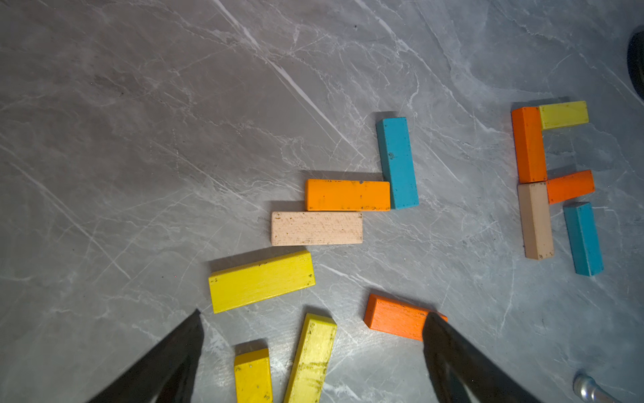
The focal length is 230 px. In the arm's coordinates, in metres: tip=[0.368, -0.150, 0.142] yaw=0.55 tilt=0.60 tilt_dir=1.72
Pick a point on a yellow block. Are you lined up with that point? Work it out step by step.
Yellow block: at (256, 281)
Where the gripper would land if lowered straight down: (284, 269)
Offset right in the image ≈ -0.025 m
Offset up in the image ≈ -0.008 m
Image right, in the arm's axes = (cos(yaw), sin(yaw)) = (cos(0.55), sin(0.55)) = (0.853, 0.523)
Image up, in the arm's axes = (-sin(yaw), cos(yaw)) = (-0.523, 0.853)
Move = offset right × image right + offset up × image up = -0.025 × (0.853, 0.523) + (-0.008) × (-0.523, 0.853) = (-0.017, -0.020) m
New position = tip + move = (0.368, -0.150) + (-0.017, -0.020) = (0.351, -0.170) m
Length of the move = √((-0.017)² + (-0.020)²) = 0.026 m
Lined up (within 0.02 m)? 0.026 ≥ 0.02, so no
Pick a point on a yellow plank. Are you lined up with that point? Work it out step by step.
Yellow plank: at (253, 385)
Where the gripper would land if lowered straight down: (284, 269)
Offset right in the image ≈ -0.025 m
Offset up in the image ≈ -0.089 m
Image right, in the arm's axes = (cos(yaw), sin(yaw)) = (cos(0.55), sin(0.55)) = (0.853, 0.523)
Image up, in the arm's axes = (-sin(yaw), cos(yaw)) = (-0.523, 0.853)
Move = offset right × image right + offset up × image up = -0.025 × (0.853, 0.523) + (-0.089) × (-0.523, 0.853) = (0.025, -0.089) m
New position = tip + move = (0.368, -0.150) + (0.025, -0.089) = (0.393, -0.239) m
Length of the move = √(0.025² + (-0.089)²) = 0.092 m
Lined up (within 0.02 m)? 0.092 ≥ 0.02, so no
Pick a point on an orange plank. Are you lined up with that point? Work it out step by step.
Orange plank: at (392, 316)
Where the gripper would land if lowered straight down: (284, 269)
Offset right in the image ≈ 0.107 m
Offset up in the image ≈ -0.051 m
Image right, in the arm's axes = (cos(yaw), sin(yaw)) = (cos(0.55), sin(0.55)) = (0.853, 0.523)
Image up, in the arm's axes = (-sin(yaw), cos(yaw)) = (-0.523, 0.853)
Move = offset right × image right + offset up × image up = 0.107 × (0.853, 0.523) + (-0.051) × (-0.523, 0.853) = (0.118, 0.012) m
New position = tip + move = (0.368, -0.150) + (0.118, 0.012) = (0.486, -0.138) m
Length of the move = √(0.118² + 0.012²) = 0.119 m
Lined up (within 0.02 m)? 0.119 ≥ 0.02, so no
